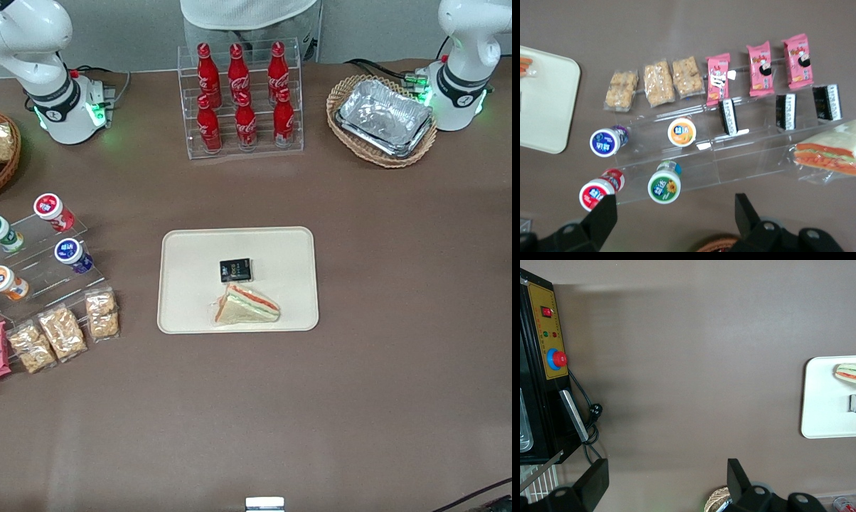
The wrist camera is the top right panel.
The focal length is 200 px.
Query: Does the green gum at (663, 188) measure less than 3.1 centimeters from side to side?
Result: Nope
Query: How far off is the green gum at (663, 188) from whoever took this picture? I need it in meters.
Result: 0.337 meters
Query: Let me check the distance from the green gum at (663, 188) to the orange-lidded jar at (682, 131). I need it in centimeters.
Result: 11.1 centimeters
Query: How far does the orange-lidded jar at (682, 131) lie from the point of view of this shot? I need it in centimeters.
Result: 38.7 centimeters
